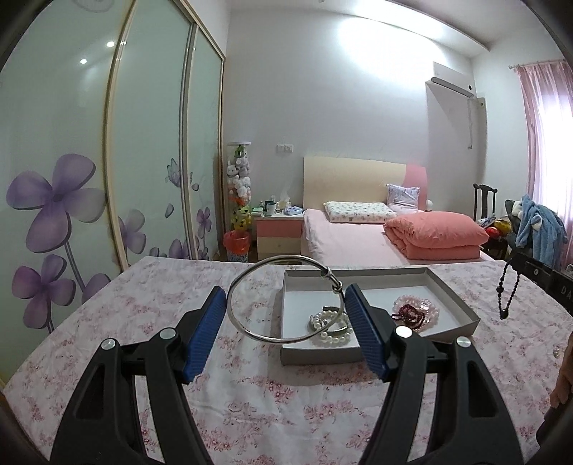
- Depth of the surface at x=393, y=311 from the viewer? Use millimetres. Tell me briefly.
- The surface at x=393, y=311 sits 345 mm from the camera.
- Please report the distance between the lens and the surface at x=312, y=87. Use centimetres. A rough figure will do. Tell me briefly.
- The range from the camera to the surface at x=312, y=87 is 202 cm.
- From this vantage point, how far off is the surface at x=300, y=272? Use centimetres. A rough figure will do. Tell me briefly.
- From where the picture was taken, the surface at x=300, y=272 is about 43 cm away.
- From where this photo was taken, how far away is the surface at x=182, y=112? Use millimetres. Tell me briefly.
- The surface at x=182, y=112 has a depth from the camera of 1305 mm.
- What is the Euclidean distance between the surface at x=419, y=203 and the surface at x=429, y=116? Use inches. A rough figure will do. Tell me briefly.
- The real-world distance between the surface at x=419, y=203 and the surface at x=429, y=116 is approximately 45 in.
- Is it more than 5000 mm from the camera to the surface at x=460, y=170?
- no
